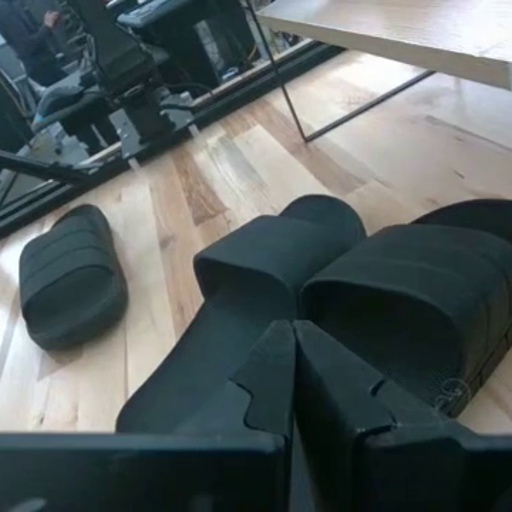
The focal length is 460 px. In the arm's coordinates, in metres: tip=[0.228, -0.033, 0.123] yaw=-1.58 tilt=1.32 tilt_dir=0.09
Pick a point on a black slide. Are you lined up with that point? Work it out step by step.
Black slide: at (70, 272)
Spot straight below the gripper: below the image
Gap right in the image ≈ -0.229 m
Gap up in the image ≈ 0.259 m
Image right, in the arm's axes = (cos(yaw), sin(yaw)) = (cos(-1.58), sin(-1.58)) = (-0.009, -1.000)
Image up, in the arm's axes = (-sin(yaw), cos(yaw)) = (1.000, -0.009)
Move = gap right * image right + gap up * image up = -0.229 * (-0.009, -1.000) + 0.259 * (1.000, -0.009) = (0.261, 0.227) m
New position = tip + move = (0.228, -0.033) + (0.261, 0.227) = (0.489, 0.194) m
Distance to move = sqrt(0.261^2 + 0.227^2) = 0.346 m
Lined up (within 0.02 m)? 0.346 >= 0.02, so no
